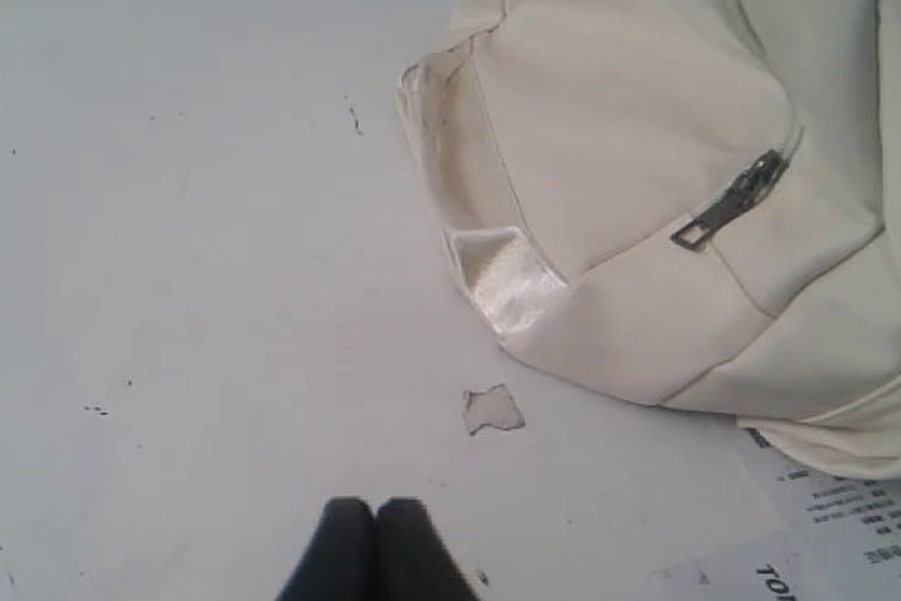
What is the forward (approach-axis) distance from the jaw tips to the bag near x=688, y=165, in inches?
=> 8.1 in
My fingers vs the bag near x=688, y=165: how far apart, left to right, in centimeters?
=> 11.0 cm to the right
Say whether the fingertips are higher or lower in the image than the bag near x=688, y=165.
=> lower
